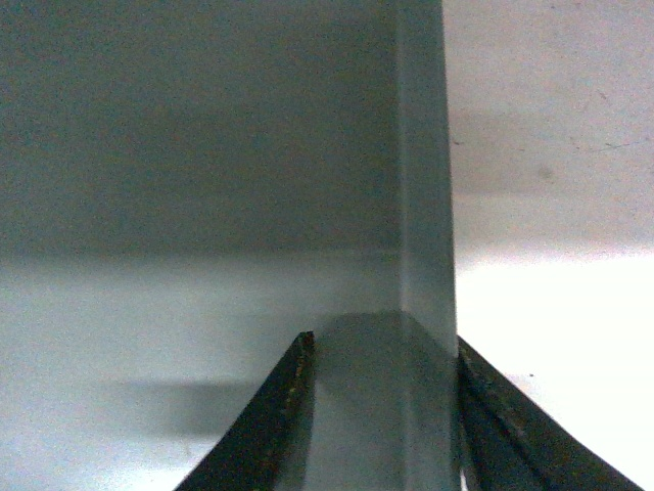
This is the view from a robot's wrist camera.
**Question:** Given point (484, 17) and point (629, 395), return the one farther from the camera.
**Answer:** Point (484, 17) lies farther out.

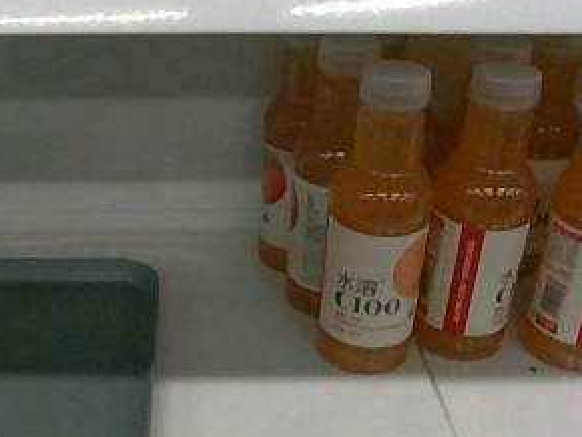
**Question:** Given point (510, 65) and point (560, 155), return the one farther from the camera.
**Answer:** Point (560, 155) lies farther out.

